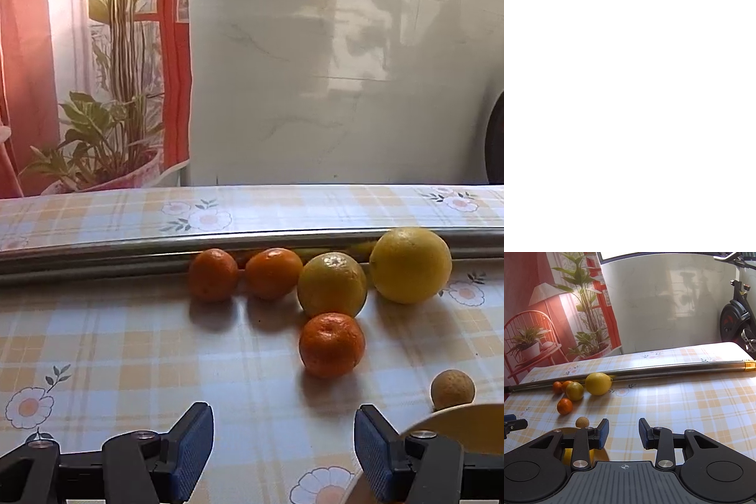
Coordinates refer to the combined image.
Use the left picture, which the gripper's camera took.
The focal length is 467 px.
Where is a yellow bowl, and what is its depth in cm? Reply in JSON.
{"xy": [477, 431], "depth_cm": 23.0}
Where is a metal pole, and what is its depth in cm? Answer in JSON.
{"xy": [42, 272], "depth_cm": 31.6}
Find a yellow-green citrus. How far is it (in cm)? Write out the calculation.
Position in the image: (331, 285)
Edge pixels: (297, 285), (368, 284)
Size in pixels = √((368 - 297)² + (285 - 284)²) = 71 px
Real size ≈ 4.7 cm
Depth = focal length · real size / size in pixels = 467 · 4.7 / 71 = 30.9 cm
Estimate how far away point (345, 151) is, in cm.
149.4
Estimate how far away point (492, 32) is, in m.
1.250
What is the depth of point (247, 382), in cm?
27.2
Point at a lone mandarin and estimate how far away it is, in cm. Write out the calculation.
Position in the image: (331, 345)
Edge pixels: (300, 356), (363, 334)
Size in pixels = √((363 - 300)² + (356 - 334)²) = 67 px
Real size ≈ 3.9 cm
Depth = focal length · real size / size in pixels = 467 · 3.9 / 67 = 27.2 cm
